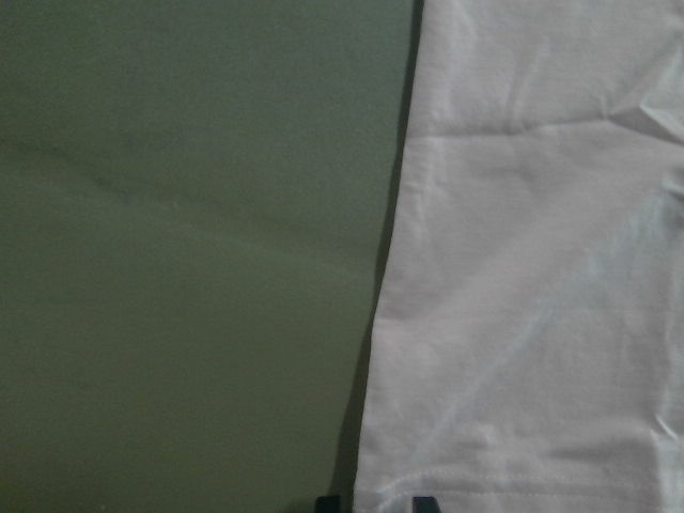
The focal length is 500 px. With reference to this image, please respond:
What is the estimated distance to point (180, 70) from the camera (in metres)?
0.15

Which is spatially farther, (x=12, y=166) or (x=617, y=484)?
(x=617, y=484)

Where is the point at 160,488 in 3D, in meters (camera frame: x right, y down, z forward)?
(-0.056, 0.071, 0.154)

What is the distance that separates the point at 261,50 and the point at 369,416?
12.1 centimetres

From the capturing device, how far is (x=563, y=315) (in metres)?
0.17

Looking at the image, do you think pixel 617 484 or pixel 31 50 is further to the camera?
pixel 617 484

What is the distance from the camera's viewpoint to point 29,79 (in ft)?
0.49

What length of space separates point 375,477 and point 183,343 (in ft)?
0.24

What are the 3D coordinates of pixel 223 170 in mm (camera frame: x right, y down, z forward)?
(-37, -28, 156)

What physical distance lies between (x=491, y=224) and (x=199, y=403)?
110 millimetres

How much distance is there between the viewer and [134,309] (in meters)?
0.15

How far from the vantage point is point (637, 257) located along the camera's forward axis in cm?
17.0

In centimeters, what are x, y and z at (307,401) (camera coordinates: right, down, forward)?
(-1.1, 4.5, 15.9)

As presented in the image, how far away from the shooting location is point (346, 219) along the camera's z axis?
160 millimetres

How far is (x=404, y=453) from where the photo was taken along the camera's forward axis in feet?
0.53

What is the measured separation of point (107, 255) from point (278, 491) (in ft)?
0.30

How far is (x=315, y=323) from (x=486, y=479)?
0.252 ft

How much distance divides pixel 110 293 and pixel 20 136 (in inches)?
2.13

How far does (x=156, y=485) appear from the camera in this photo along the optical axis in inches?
6.07

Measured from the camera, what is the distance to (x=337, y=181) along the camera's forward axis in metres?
0.16
